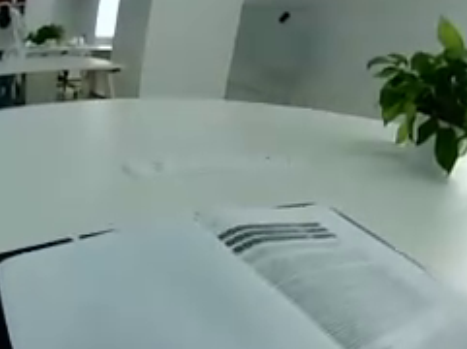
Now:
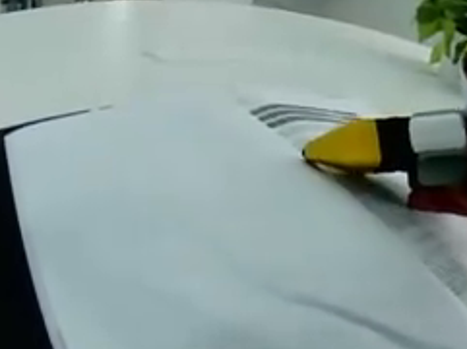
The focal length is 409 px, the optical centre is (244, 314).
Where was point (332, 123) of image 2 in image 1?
[297, 239]
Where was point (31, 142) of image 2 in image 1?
[22, 274]
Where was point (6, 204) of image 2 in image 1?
[4, 339]
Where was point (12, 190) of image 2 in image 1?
[8, 325]
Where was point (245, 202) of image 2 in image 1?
[214, 337]
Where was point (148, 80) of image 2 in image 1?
[125, 201]
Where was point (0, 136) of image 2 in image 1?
out of view
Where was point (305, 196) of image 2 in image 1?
[268, 326]
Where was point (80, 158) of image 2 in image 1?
[66, 293]
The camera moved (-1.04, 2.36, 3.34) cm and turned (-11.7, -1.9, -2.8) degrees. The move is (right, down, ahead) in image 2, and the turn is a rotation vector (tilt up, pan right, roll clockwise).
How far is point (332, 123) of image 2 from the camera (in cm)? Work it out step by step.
Same point in image 1: (297, 239)
Lens distortion: too large to triangulate
Estimated depth: about 32.4 cm
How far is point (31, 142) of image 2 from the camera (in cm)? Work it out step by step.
Same point in image 1: (22, 274)
Lens distortion: too large to triangulate
Estimated depth: about 23.8 cm
